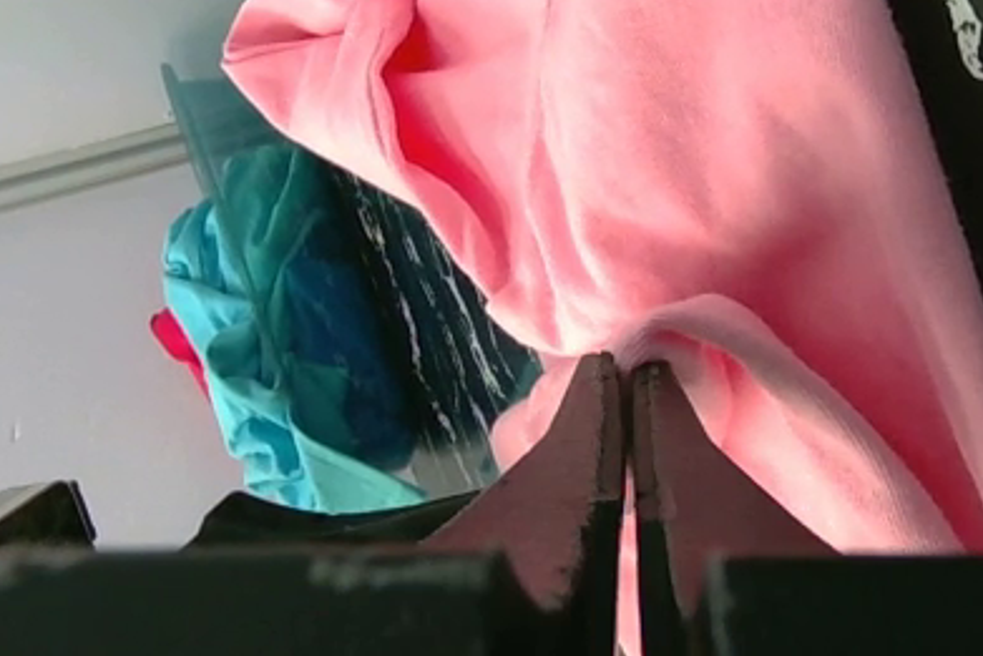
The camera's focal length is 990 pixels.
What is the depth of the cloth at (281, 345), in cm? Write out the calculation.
Real span ≈ 10.8 cm
Endpoints: (206, 374), (366, 314)
Apparent span = √((366 − 206)² + (374 − 314)²) = 171 px
Distance from the camera = focal length × real span ÷ apparent span = 990 × 10.8 ÷ 171 = 62.5 cm
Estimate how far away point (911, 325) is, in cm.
14.7
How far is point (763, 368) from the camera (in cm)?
14.5
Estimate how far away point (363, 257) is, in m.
0.684
